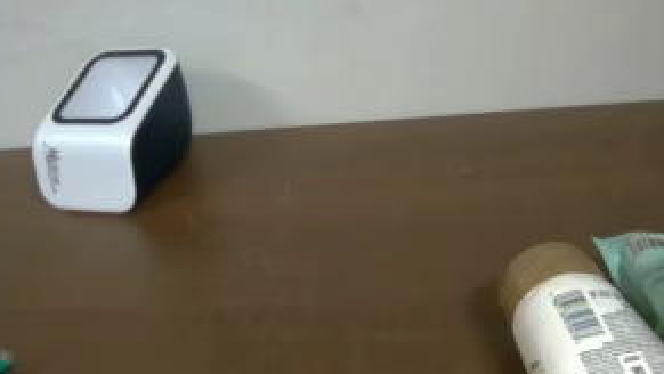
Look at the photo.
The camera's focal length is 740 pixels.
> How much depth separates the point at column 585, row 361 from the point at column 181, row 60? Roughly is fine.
36 centimetres.
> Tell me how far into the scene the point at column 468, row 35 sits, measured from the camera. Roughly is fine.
60 centimetres.
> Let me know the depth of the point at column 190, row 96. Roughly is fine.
65 centimetres.
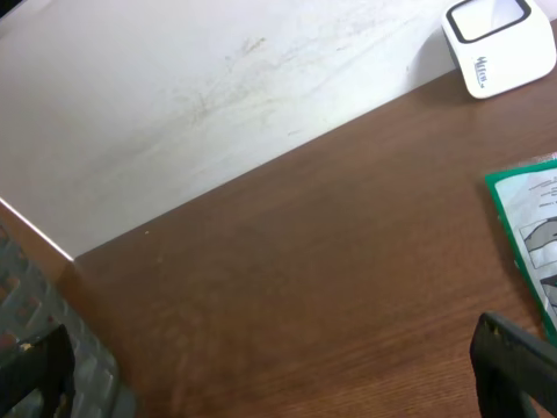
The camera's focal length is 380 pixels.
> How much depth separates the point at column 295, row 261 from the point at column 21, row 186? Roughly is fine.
26 centimetres.
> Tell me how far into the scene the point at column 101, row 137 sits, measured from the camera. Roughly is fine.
61 centimetres.
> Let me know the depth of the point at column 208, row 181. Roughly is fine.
65 centimetres.
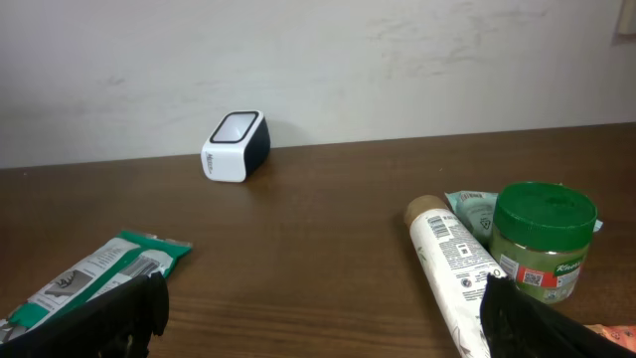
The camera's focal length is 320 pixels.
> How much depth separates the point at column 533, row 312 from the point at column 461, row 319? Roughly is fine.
15 centimetres.
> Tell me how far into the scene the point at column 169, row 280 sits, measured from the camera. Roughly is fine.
37 centimetres.
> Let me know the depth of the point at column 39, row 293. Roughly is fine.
35 centimetres.
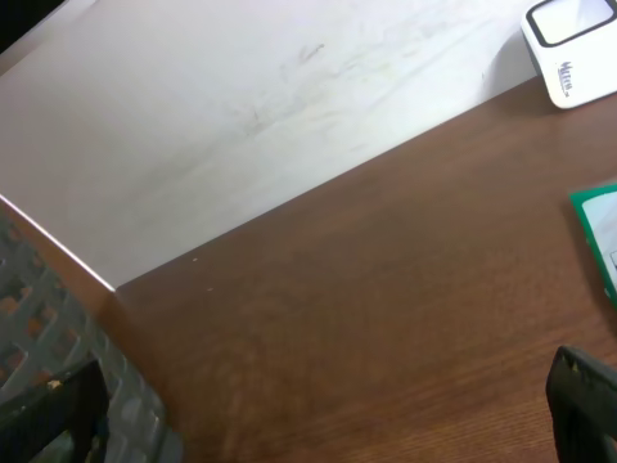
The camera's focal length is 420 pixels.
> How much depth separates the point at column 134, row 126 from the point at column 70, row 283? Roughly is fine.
10 centimetres.
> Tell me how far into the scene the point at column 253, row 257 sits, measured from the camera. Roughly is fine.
56 centimetres.
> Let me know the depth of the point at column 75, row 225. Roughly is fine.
70 centimetres.
